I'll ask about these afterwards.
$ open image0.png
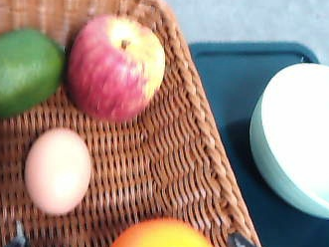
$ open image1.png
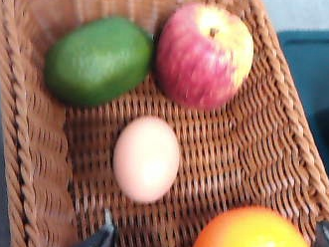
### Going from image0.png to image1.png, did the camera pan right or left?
left

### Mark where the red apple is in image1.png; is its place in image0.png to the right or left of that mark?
left

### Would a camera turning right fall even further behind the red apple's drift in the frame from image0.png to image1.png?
no

